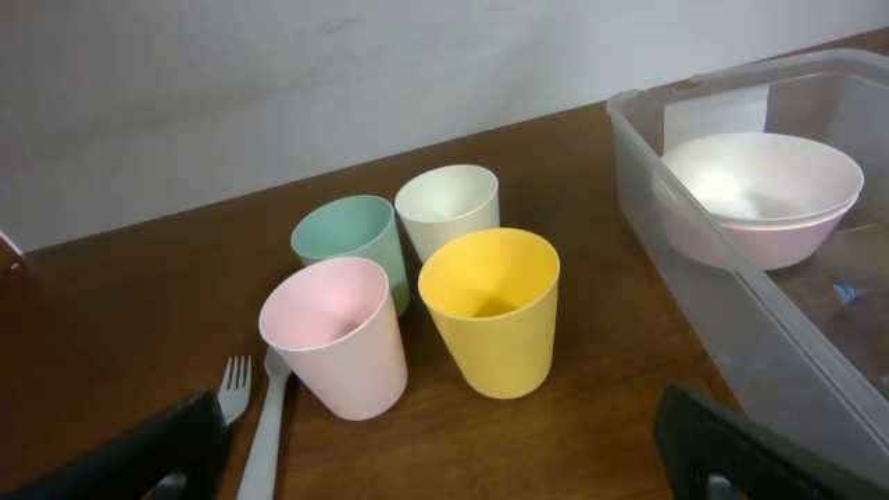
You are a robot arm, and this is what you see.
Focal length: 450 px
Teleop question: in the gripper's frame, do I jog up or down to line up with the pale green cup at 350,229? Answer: Move the gripper down.
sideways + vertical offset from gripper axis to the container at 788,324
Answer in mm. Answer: It's 135mm to the right and 31mm down.
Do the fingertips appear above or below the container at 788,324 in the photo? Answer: In the photo, the fingertips are below the container at 788,324.
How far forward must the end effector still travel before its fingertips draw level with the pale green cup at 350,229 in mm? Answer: 266mm ahead.
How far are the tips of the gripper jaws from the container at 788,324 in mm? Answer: 158mm from the fingertips.
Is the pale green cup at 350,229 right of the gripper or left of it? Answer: That's left.
